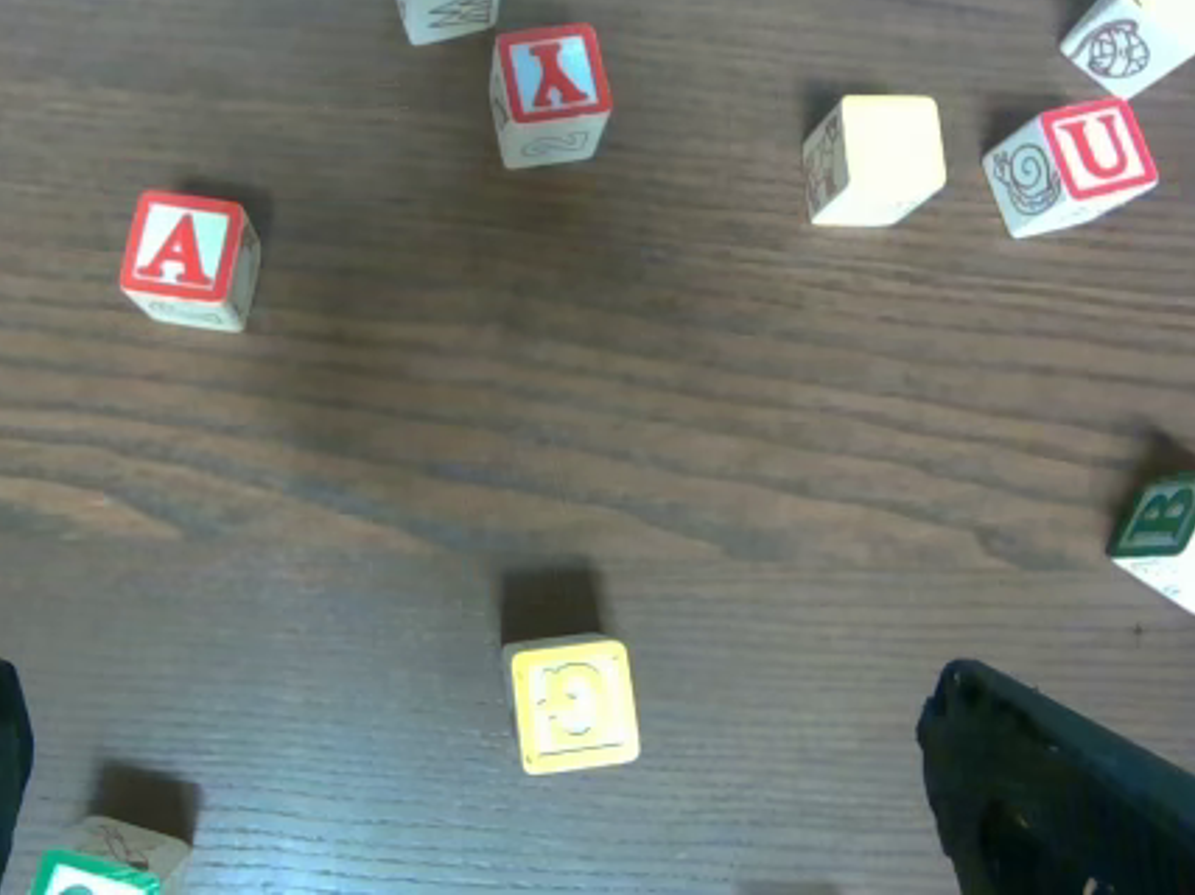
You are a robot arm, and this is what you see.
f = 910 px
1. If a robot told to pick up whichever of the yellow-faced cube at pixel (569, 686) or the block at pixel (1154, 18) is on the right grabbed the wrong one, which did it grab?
the yellow-faced cube
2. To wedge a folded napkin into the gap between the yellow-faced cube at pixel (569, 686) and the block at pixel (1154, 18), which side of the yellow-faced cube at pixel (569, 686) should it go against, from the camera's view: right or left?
right
